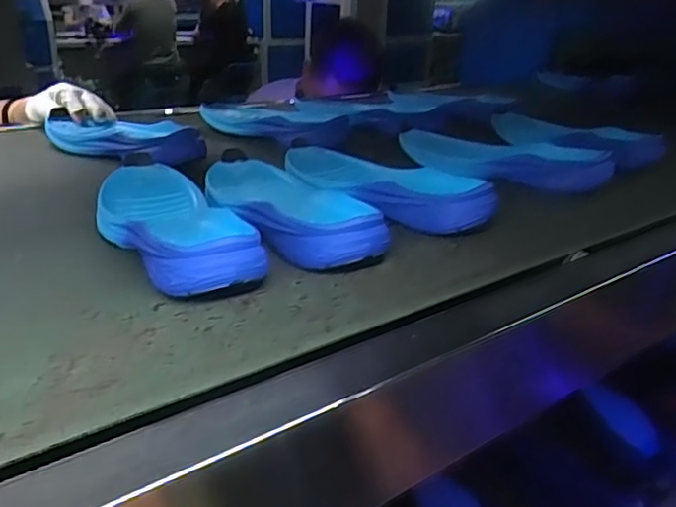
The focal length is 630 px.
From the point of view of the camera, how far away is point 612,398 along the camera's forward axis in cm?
108.0

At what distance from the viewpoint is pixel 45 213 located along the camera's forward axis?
23.92 inches

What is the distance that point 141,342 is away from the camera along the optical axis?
1.292 ft

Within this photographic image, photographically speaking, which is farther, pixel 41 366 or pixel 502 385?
pixel 502 385

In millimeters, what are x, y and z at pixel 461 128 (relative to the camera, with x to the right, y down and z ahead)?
(200, -202, 1012)

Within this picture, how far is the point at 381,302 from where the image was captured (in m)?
0.459

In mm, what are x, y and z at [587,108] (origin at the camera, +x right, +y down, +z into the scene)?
(606, -353, 1518)

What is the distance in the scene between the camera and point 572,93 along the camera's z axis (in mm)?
1571

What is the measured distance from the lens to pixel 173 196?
0.596 meters

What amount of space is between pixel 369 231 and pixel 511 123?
0.584m

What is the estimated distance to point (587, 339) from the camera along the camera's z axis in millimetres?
1178

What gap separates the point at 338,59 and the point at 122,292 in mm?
1194

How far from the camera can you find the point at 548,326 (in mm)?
1168

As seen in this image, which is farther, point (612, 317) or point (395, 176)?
point (612, 317)

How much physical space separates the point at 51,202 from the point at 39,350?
30.4 cm

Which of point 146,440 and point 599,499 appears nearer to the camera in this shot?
point 146,440

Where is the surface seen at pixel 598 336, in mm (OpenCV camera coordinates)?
(490, 157, 1175)

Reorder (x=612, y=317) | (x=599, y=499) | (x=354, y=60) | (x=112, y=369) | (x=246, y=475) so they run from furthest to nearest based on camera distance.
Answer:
(x=354, y=60) → (x=612, y=317) → (x=599, y=499) → (x=246, y=475) → (x=112, y=369)

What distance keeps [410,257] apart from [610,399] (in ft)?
2.375

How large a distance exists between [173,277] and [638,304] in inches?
40.17

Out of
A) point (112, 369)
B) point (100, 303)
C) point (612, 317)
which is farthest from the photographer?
point (612, 317)

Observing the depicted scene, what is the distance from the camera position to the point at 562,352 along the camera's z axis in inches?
45.50

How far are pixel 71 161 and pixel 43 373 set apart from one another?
1.616 ft
